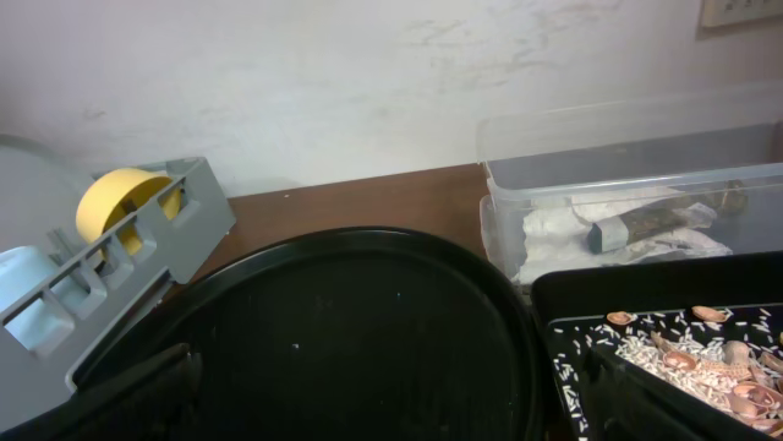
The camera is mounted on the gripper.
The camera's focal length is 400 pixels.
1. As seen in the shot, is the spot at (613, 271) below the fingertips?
No.
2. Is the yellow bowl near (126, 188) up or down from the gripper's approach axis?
It's down in the gripper's frame.
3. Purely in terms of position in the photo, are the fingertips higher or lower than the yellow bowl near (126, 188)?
The fingertips are lower in the photo.
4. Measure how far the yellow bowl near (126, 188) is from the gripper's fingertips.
Around 44.4 cm to the yellow bowl near (126, 188).
